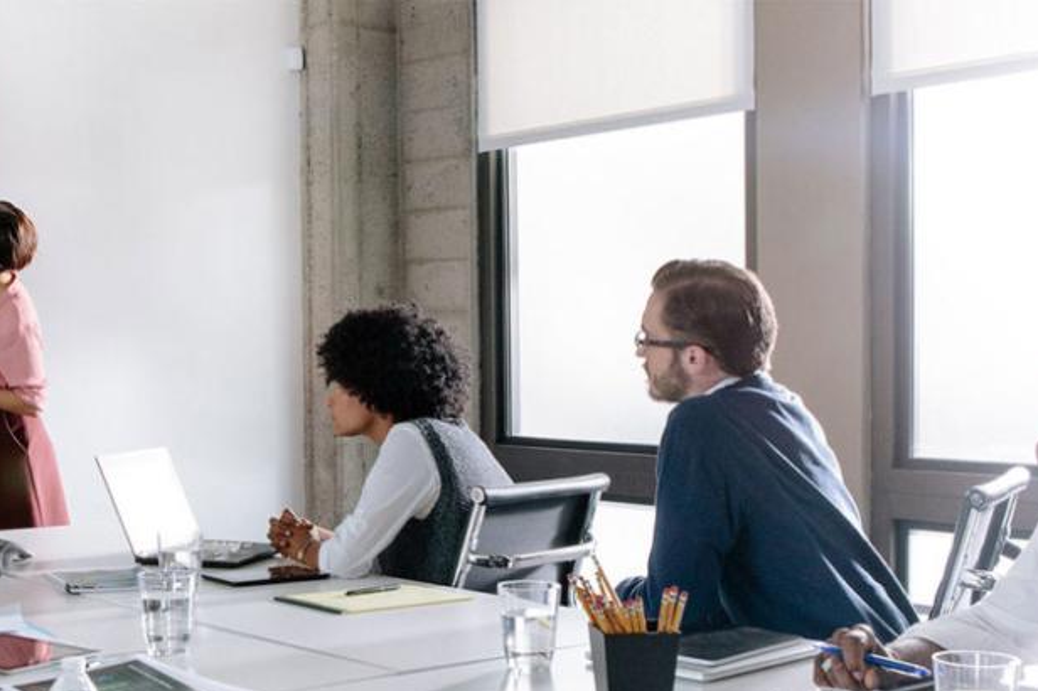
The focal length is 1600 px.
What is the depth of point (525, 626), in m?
2.229
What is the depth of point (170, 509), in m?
3.426
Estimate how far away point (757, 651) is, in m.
2.227
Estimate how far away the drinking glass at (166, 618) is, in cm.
242.8
